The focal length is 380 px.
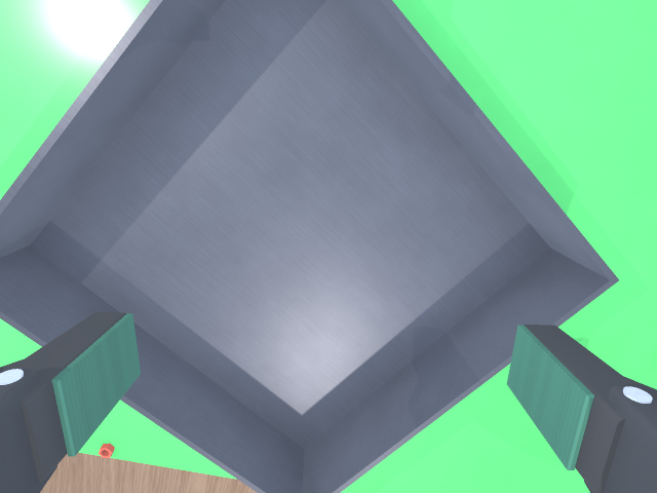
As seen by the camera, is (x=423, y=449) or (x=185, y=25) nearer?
(x=185, y=25)

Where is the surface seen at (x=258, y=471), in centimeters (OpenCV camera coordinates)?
(-4.7, 15.2, 25.4)

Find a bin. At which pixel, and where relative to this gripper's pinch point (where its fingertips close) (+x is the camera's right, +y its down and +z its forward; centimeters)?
(288, 233), offset (-2.5, -3.9, 13.8)

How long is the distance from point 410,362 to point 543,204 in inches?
5.82

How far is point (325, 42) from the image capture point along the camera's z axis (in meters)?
0.214

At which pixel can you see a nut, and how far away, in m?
[106,450], 0.306 m

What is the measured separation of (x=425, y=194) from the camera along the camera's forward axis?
24.3 cm

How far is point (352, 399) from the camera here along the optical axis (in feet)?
0.958

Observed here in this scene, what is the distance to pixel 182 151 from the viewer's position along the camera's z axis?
0.757ft

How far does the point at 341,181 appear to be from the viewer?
9.40 inches

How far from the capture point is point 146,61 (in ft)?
0.611

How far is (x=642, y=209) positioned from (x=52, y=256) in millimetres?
394

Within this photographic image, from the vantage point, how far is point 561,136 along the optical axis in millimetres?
236

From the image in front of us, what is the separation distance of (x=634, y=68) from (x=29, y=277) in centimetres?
38.6

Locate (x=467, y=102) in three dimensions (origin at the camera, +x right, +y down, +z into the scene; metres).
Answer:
(0.064, -0.066, 0.174)

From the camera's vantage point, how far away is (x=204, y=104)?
0.223 meters

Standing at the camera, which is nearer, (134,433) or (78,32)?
(78,32)

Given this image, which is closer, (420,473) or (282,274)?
(282,274)

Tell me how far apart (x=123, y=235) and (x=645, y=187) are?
34.4cm
